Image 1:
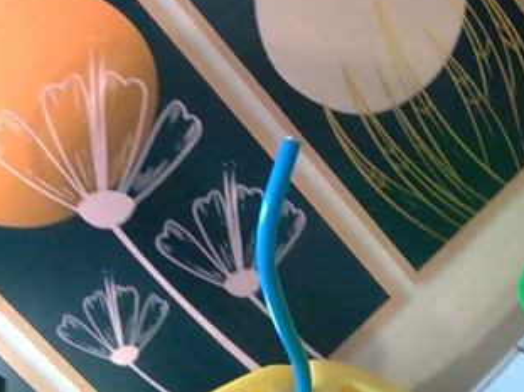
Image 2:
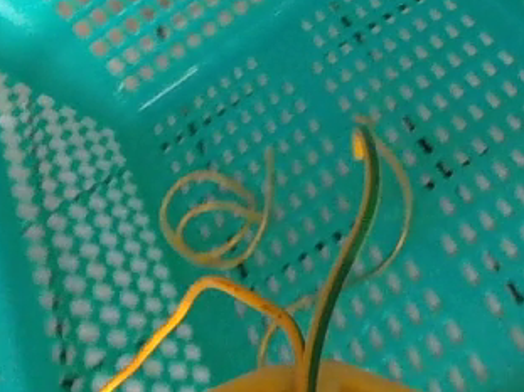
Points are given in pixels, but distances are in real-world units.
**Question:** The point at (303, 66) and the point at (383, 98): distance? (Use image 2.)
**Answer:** 0.052 m.

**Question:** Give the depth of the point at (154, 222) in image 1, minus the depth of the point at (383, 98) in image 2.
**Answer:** 0.410 m.

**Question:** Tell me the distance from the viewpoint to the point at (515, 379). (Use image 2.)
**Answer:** 0.236 m.

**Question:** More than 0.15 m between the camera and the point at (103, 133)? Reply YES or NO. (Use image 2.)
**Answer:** YES.

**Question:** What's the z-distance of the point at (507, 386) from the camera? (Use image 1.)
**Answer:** 0.698 m.

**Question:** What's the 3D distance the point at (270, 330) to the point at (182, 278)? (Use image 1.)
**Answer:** 0.117 m.

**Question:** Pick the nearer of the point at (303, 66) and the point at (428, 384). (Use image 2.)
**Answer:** The point at (428, 384).

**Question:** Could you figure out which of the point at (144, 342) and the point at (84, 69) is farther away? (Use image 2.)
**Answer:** The point at (84, 69).

